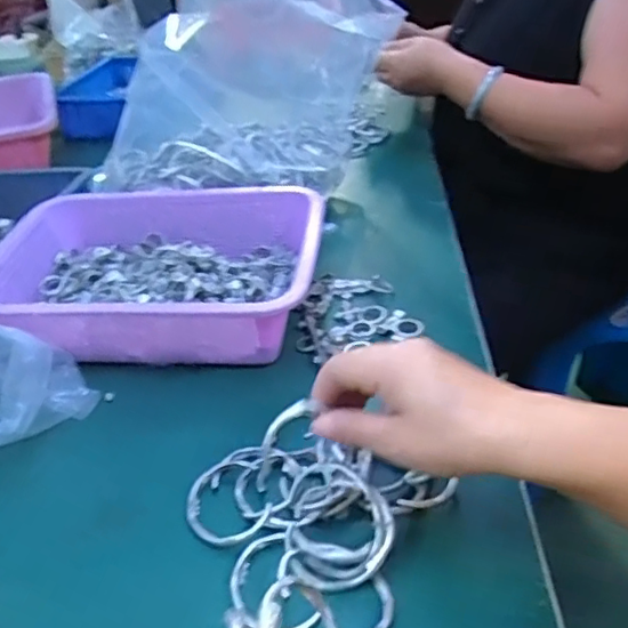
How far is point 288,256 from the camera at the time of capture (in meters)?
0.669

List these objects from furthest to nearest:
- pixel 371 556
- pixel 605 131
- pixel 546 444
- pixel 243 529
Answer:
1. pixel 605 131
2. pixel 243 529
3. pixel 371 556
4. pixel 546 444

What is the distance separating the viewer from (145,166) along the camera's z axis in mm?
768

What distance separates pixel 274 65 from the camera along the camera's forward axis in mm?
1193

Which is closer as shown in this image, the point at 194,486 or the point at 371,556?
the point at 371,556

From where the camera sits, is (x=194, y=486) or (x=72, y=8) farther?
(x=72, y=8)

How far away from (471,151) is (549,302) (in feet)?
0.791

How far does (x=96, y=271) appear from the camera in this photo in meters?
0.647

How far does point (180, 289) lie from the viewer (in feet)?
1.940

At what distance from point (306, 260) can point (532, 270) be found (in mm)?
490

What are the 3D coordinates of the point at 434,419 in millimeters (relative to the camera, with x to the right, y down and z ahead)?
(61, 54, 337)

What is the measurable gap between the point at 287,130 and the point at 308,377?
387 millimetres

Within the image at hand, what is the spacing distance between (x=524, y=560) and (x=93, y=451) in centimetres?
31.3

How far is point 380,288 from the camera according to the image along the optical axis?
64.1 centimetres

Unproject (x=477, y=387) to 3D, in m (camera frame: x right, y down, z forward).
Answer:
(0.084, 0.038, 0.344)

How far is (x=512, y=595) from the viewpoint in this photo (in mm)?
375

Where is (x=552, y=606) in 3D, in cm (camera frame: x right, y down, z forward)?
(13.2, 16.3, 36.9)

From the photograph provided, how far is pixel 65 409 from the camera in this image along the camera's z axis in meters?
0.517

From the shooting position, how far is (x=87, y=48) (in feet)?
4.028

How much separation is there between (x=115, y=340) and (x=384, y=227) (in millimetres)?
337

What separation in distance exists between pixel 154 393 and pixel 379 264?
0.273 m

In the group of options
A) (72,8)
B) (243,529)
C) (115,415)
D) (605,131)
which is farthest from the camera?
(72,8)

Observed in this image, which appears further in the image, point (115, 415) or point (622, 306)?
point (622, 306)
